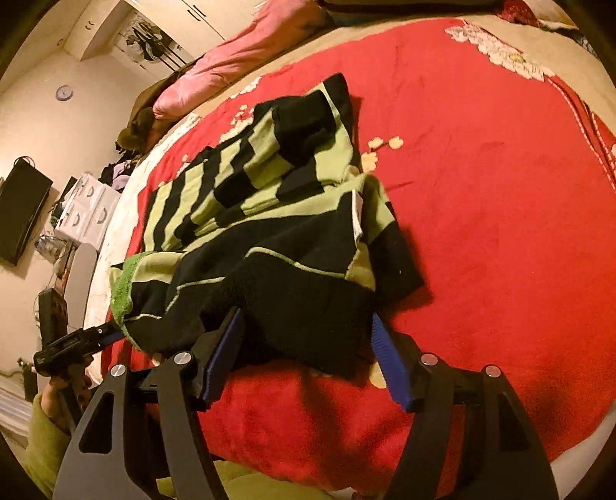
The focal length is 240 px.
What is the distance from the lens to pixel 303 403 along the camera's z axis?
12.9 cm

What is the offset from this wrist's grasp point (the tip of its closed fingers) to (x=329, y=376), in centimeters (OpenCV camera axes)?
(1.3, 3.9, 0.1)

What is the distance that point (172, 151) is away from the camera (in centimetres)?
53.3

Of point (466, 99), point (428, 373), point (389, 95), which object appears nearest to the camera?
point (428, 373)

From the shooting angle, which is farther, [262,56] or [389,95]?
[262,56]

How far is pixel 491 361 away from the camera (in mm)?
83

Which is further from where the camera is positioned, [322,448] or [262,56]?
[262,56]

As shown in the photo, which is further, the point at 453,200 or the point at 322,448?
the point at 453,200

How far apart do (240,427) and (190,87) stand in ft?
3.46

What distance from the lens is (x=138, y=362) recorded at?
0.27 meters

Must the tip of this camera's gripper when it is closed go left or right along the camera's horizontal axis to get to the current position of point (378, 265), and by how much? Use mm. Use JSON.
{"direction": "right", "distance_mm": 38}

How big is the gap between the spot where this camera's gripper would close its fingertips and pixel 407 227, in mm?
87

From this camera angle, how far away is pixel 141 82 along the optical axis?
2.04 metres

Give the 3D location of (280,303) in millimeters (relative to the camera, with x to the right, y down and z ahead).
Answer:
(-14, 27, 124)

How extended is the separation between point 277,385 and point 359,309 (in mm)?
84

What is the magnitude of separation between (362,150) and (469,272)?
14.6 centimetres

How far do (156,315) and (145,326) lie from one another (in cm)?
2.2

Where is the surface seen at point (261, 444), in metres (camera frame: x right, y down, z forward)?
(-0.033, 0.140, 0.128)

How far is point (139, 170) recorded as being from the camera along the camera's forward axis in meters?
0.84

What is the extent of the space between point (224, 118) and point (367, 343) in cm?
50.8

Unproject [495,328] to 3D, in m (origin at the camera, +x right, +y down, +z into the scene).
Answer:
(0.099, 0.040, 0.090)

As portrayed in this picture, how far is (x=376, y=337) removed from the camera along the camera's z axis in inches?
4.08

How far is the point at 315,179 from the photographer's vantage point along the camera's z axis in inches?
7.35

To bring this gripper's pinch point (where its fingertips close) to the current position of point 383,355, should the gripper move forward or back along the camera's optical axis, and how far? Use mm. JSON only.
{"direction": "back", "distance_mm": 38}

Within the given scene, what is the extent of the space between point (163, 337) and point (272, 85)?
468 mm

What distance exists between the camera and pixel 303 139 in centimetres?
21.3

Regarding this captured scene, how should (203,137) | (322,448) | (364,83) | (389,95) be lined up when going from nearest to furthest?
(322,448), (389,95), (364,83), (203,137)
